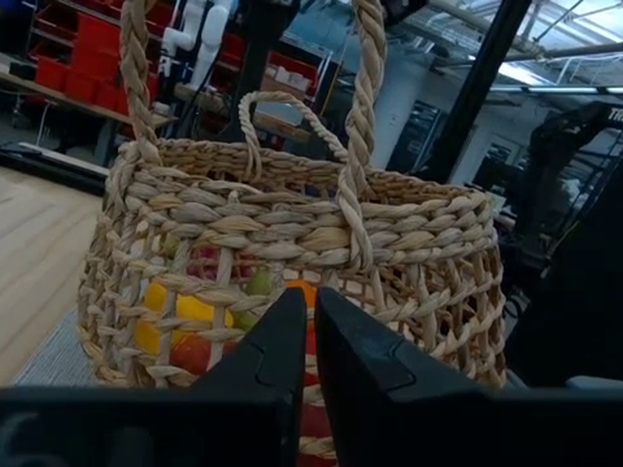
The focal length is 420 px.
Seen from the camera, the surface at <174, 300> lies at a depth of six inches.
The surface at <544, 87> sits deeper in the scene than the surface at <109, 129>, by one hundred twenty inches.
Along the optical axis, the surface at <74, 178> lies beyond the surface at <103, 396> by twenty-six inches.
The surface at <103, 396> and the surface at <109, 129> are ninety-one inches apart.
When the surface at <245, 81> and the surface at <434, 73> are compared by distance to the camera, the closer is the surface at <245, 81>.
